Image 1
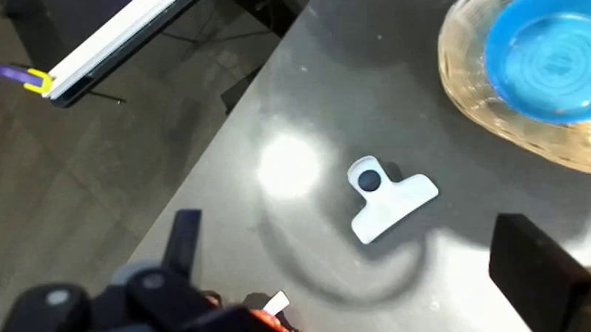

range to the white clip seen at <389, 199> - 52.9 cm.
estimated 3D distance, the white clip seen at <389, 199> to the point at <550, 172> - 14.4 cm.
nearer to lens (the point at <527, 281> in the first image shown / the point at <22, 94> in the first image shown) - The point at <527, 281> in the first image shown.
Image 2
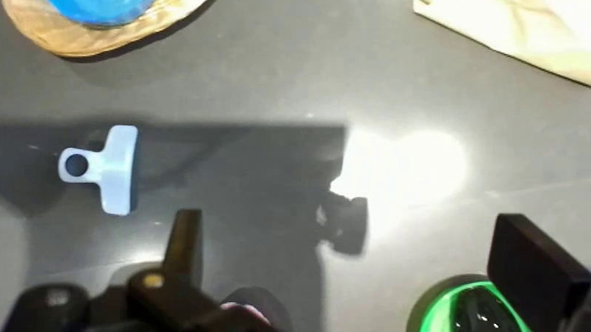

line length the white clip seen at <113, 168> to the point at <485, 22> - 37.2 cm.
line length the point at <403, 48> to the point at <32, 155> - 38.8 cm.
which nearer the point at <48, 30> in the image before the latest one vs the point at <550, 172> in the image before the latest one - The point at <550, 172> in the image before the latest one.
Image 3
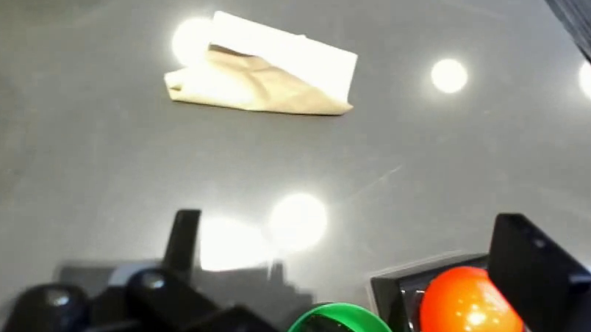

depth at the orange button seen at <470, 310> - 46.1 cm.
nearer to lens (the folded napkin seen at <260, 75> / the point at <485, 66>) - The folded napkin seen at <260, 75>.
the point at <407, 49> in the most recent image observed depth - 62.7 cm.
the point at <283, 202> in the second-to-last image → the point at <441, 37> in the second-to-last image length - 21.7 cm.
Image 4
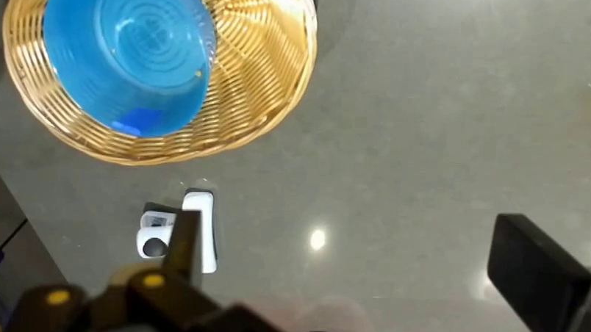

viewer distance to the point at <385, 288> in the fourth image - 49.7 cm.
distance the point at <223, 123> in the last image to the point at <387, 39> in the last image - 12.3 cm.
